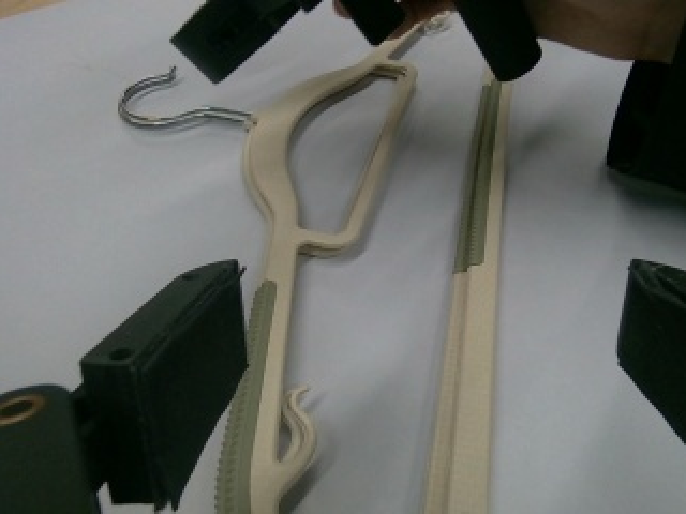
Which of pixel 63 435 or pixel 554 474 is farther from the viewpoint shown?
pixel 554 474

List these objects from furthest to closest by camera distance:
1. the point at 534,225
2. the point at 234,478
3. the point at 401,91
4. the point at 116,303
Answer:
the point at 401,91
the point at 534,225
the point at 116,303
the point at 234,478

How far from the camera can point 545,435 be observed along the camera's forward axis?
14.6cm

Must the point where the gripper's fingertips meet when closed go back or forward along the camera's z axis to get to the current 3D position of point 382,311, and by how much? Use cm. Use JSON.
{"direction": "forward", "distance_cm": 6.7}

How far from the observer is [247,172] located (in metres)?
0.231

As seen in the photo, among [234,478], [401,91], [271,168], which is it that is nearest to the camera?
[234,478]

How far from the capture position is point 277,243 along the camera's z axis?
19.6 centimetres

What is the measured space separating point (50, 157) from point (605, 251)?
0.268m

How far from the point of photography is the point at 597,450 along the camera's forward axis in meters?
0.142

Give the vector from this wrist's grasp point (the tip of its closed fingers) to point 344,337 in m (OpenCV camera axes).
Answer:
(-0.019, 0.022, 0.060)

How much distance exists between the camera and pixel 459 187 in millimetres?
223

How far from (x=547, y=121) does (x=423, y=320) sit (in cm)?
15.7

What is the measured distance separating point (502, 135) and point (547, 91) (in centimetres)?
6.5

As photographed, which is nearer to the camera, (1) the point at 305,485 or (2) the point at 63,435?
(2) the point at 63,435

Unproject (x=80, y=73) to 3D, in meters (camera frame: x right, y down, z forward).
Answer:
(-0.157, -0.110, 0.293)

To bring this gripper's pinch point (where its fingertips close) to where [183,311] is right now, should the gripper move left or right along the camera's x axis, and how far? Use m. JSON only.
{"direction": "left", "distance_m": 0.045}

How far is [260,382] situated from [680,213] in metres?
0.206

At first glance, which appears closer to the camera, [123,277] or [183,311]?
[183,311]

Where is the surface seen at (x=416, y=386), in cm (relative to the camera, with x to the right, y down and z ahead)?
(2.6, 4.5, 15.9)

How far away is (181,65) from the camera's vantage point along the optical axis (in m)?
0.299

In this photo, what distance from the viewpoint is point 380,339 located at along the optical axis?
0.171 meters

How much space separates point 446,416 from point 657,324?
0.084 m

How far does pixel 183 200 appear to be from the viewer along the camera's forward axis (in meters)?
0.221

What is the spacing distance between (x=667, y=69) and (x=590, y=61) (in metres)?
0.143

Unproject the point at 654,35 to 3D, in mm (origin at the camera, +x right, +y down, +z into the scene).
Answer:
(122, -87, 171)

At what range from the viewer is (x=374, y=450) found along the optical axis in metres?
0.146

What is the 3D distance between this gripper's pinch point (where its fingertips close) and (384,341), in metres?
0.063
